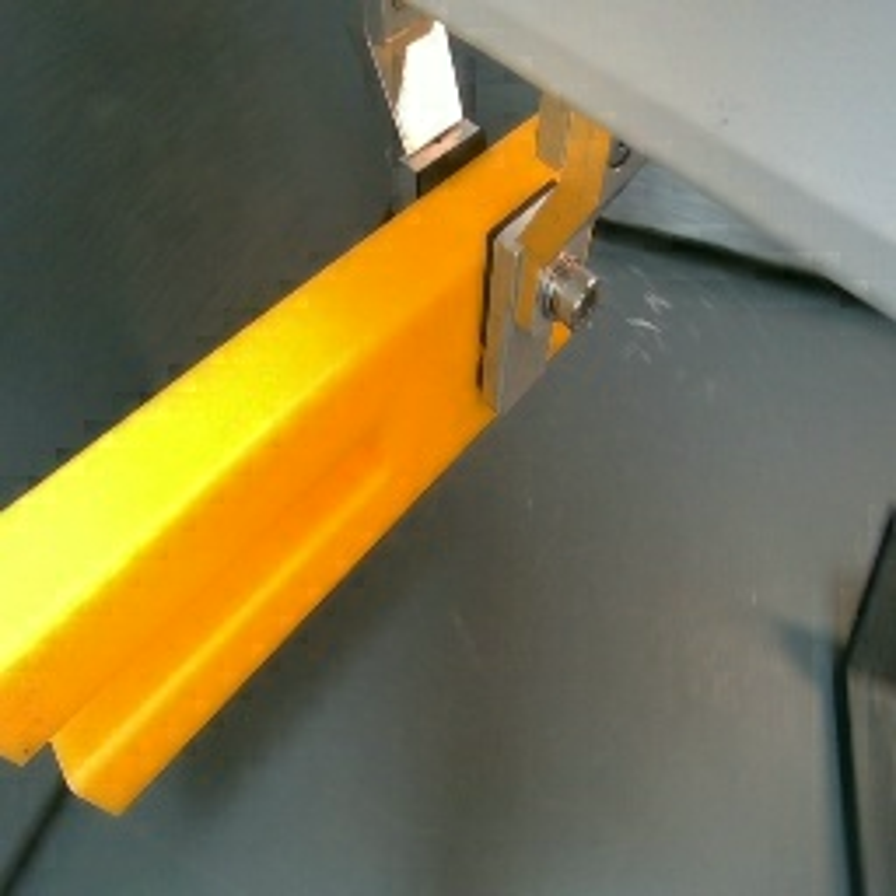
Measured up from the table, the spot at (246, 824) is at 0 mm.
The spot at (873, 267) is 134 mm above the table.
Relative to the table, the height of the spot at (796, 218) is 135 mm.
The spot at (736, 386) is 0 mm above the table.
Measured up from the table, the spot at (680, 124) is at 137 mm.
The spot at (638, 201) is 16 mm above the table.
